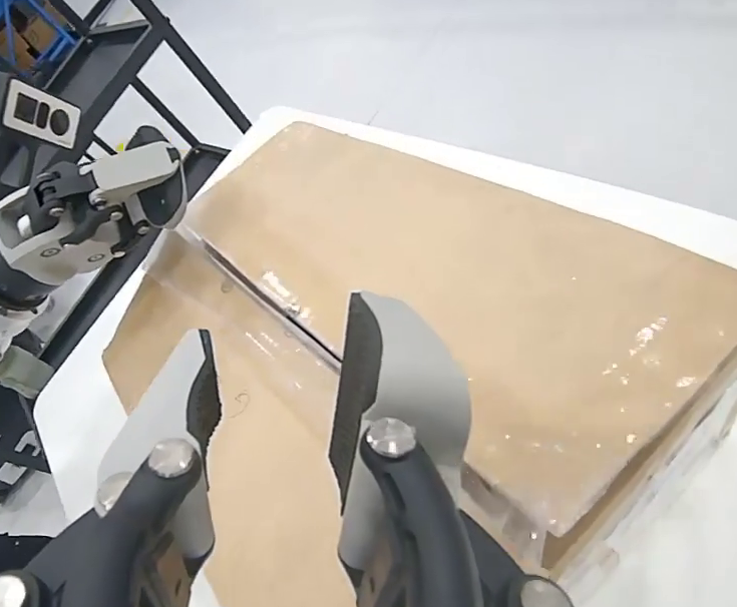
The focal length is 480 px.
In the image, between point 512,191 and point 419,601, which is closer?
point 419,601

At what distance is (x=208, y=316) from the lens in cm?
29.3

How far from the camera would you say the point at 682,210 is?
38.6 centimetres

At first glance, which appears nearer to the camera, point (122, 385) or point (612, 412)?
point (612, 412)

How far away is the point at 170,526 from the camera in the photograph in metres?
0.075

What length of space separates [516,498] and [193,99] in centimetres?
242.3

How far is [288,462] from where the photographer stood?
232 mm

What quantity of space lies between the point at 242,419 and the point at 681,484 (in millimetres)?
236

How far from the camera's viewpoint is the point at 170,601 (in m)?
0.071

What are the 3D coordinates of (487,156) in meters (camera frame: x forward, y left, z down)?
(0.491, -0.113, -0.136)

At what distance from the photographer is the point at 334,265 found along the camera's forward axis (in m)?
0.264

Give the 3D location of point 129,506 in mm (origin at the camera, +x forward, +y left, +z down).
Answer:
(73, 39, 34)

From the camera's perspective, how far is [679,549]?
288 mm

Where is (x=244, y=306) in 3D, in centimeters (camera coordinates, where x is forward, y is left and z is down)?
(27.9, 7.4, 0.6)

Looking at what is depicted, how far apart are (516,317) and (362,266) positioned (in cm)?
8.2

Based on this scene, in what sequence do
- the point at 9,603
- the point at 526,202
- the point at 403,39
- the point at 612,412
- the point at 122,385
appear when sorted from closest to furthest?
1. the point at 9,603
2. the point at 612,412
3. the point at 526,202
4. the point at 122,385
5. the point at 403,39

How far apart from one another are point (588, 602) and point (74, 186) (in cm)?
38.2

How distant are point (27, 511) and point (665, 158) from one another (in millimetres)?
1851

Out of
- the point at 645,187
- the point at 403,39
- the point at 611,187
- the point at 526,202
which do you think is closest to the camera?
the point at 526,202

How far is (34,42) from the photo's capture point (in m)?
3.510

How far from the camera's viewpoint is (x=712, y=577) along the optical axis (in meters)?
0.276

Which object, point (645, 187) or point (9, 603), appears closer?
point (9, 603)

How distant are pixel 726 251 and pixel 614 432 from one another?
25.7cm
